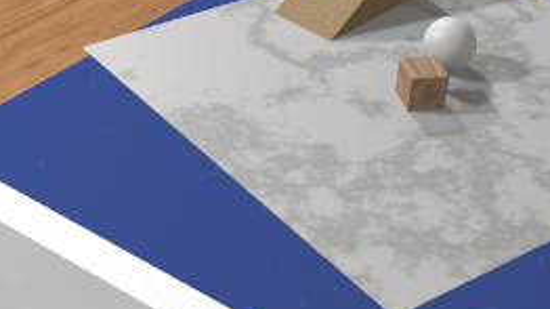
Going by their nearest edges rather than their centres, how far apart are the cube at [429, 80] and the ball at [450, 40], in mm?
15

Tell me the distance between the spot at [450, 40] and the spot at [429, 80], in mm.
53

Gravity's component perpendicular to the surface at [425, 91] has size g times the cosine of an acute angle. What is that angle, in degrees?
90

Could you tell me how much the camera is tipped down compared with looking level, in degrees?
35

